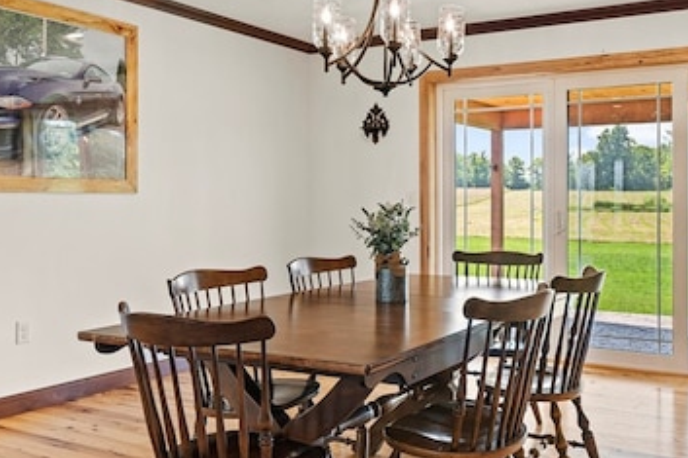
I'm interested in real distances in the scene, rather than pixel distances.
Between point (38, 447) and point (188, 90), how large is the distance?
95.2 inches

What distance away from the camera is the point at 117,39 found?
448cm

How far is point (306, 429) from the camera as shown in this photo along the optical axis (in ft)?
6.74

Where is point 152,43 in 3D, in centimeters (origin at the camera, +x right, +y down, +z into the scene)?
(-120, -118, 471)

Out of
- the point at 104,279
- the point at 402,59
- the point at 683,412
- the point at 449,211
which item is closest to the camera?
the point at 402,59

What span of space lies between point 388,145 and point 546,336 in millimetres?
3286

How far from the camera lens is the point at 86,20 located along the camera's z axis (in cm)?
430

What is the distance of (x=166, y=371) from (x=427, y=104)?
2.66 meters

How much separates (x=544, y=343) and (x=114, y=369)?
3008 millimetres

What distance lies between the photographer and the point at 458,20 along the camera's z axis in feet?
9.38

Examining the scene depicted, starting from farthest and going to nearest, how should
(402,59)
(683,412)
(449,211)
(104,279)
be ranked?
1. (449,211)
2. (104,279)
3. (683,412)
4. (402,59)

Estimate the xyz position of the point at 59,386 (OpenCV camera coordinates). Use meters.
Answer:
(-1.56, 0.87, 4.24)

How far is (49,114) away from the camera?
413 cm

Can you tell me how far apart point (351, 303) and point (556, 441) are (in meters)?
0.94

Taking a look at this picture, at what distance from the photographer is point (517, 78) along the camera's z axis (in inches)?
196

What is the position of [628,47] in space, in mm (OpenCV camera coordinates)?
(1855, -1182, 4464)

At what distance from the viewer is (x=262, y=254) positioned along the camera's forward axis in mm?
5542

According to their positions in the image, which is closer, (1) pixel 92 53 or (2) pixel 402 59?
(2) pixel 402 59

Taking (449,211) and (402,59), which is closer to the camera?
(402,59)

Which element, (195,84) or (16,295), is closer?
(16,295)

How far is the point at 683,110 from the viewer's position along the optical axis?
4358mm

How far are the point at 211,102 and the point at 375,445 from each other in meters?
2.92

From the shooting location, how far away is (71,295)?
430 cm
